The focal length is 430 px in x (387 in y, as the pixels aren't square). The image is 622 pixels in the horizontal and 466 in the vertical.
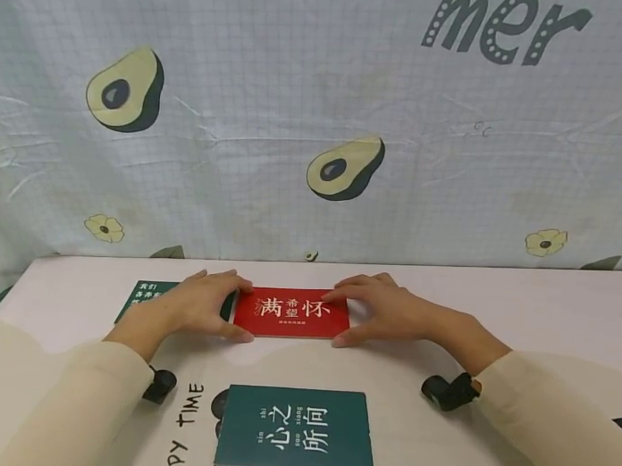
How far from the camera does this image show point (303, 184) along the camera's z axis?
1.845 ft

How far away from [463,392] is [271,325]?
0.222 metres

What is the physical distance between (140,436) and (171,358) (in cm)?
9.6

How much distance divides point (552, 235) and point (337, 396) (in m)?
0.386

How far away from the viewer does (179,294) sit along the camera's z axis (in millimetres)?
444

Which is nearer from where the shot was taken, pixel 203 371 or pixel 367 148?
pixel 203 371

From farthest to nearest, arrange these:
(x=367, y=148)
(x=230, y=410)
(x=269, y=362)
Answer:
(x=367, y=148) → (x=269, y=362) → (x=230, y=410)

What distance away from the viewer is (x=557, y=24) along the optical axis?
46.1 centimetres

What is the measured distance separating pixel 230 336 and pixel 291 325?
81 mm

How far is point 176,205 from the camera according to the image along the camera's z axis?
55.8cm

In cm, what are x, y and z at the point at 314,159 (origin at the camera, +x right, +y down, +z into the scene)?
(0.3, -10.2, 54.3)

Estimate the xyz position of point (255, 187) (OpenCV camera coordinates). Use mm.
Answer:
(-73, -65, 555)

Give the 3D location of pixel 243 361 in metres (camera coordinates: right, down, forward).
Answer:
(-0.076, 0.160, 0.465)

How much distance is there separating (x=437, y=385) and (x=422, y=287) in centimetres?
184.5

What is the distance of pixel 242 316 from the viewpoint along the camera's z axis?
1.717ft

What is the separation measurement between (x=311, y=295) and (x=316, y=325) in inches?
2.19

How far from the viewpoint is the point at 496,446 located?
1.327ft

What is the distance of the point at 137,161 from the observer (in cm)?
51.3

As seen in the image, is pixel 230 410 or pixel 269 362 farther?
pixel 269 362

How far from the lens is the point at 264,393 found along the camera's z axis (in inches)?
17.05

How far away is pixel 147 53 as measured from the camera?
1.483ft

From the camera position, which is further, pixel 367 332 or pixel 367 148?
pixel 367 148

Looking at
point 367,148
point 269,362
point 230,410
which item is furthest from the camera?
point 367,148
